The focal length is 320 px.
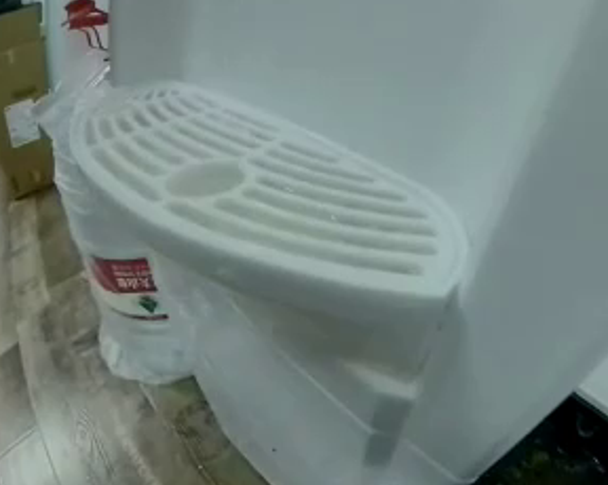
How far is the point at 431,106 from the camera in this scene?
72mm

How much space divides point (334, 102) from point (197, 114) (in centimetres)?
6.0

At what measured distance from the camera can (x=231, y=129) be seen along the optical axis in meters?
0.12

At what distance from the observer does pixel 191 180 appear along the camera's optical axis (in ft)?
0.29

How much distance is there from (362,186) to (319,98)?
39 mm

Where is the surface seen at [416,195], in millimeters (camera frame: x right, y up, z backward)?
(27, 13, -78)

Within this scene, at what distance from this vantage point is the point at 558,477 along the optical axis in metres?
0.21

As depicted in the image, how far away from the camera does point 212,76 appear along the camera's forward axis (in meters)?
0.16

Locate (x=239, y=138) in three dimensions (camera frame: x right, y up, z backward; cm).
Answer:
(-2.1, 3.3, -11.0)

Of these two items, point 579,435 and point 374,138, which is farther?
point 579,435

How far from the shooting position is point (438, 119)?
71mm

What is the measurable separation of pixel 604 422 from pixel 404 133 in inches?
16.15

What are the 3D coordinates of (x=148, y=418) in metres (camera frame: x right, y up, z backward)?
(-0.273, -0.261, -0.490)

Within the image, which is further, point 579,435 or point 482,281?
point 579,435

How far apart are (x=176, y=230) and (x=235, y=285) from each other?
2.1cm

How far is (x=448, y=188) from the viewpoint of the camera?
71 millimetres

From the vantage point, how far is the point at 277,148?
0.10 metres

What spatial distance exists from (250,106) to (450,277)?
110 millimetres

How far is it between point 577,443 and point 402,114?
0.43m

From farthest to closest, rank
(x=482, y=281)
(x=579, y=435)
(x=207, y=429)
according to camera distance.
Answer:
(x=207, y=429) > (x=579, y=435) > (x=482, y=281)

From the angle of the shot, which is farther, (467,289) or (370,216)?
(370,216)

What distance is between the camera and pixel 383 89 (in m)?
0.08

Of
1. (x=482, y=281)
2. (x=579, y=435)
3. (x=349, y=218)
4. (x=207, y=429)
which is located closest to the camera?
(x=482, y=281)
